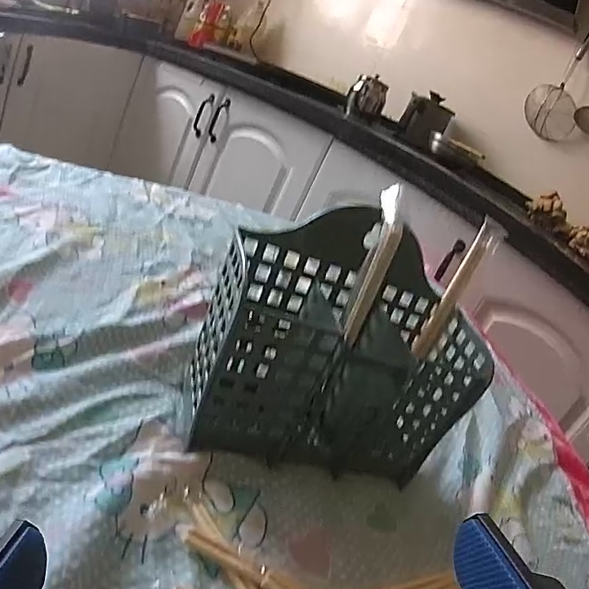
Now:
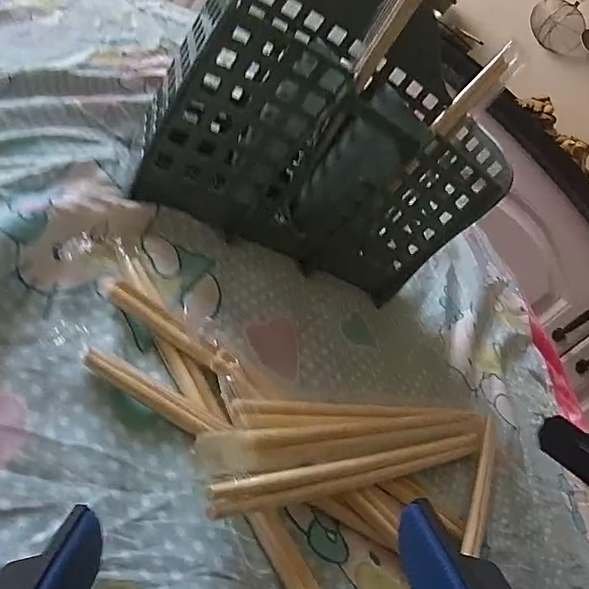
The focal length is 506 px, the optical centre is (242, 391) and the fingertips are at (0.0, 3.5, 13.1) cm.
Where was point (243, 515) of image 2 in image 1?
out of view
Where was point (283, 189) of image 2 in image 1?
[313, 410]
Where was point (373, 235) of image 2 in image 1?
[387, 437]
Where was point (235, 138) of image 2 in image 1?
[266, 386]
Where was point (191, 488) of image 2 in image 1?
out of view
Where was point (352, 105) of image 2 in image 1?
[347, 354]
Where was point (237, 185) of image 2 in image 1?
[270, 425]
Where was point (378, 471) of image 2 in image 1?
out of view
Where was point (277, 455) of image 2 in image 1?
out of view
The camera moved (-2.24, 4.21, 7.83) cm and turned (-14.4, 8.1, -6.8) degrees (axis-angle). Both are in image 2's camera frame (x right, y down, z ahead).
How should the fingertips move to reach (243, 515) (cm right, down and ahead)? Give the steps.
In image 1: out of view, so can't triangulate
Depth by eye ≈ 16.2 cm
Right of the camera = (x − centre x) × depth / focal length = (243 − 242) × 16.2 / 506 = 0.0 cm
Down from the camera = (y − centre y) × depth / focal length = (515 − 391) × 16.2 / 506 = 4.0 cm
Offset = (right, down, depth) − fingertips = (0.0, 4.0, 16.2) − (0.0, 3.5, 13.1) = (0.0, 0.5, 3.1) cm
Between the fingers? no
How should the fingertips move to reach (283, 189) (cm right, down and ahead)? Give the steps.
In image 1: (313, 410)
Lens distortion: too large to triangulate
Depth by eye ≈ 23.1 cm
Right of the camera ≈ 2.0 cm
Down from the camera ≈ -9.8 cm
Offset = (right, down, depth) − fingertips = (2.0, -9.8, 23.1) − (0.0, 3.5, 13.1) = (2.0, -13.3, 10.0) cm
Between the fingers? no
